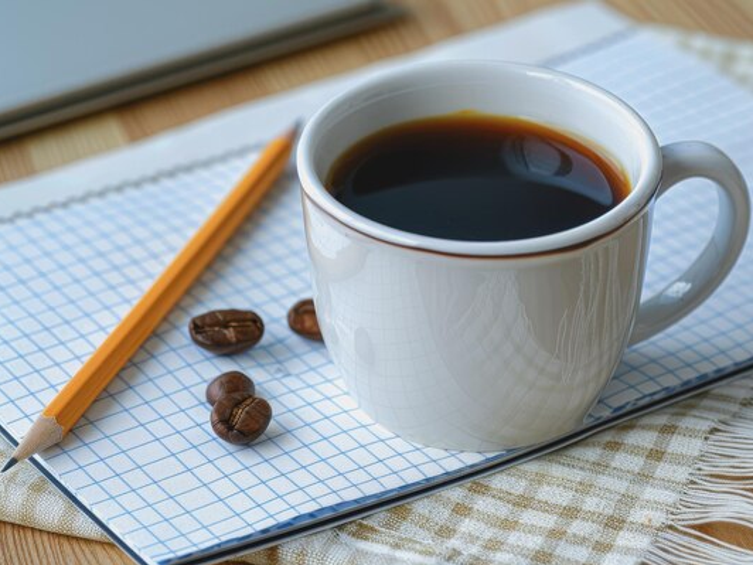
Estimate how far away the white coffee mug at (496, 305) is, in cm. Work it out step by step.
Opposite edges: (305, 231), (749, 231)
True size across the view ≈ 10.1 cm
Apparent size = 749 − 305 = 444 px
Focal length ≈ 1840 px
Depth = focal length × true size ÷ apparent size = 1840 × 10.1 ÷ 444 = 41.9 cm
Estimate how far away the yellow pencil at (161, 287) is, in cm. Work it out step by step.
Opposite edges: (297, 127), (10, 467)
True size across the view ≈ 11.4 cm
Apparent size = √((297 − 10)² + (467 − 127)²) = 445 px
Depth = focal length × true size ÷ apparent size = 1840 × 11.4 ÷ 445 = 47.1 cm
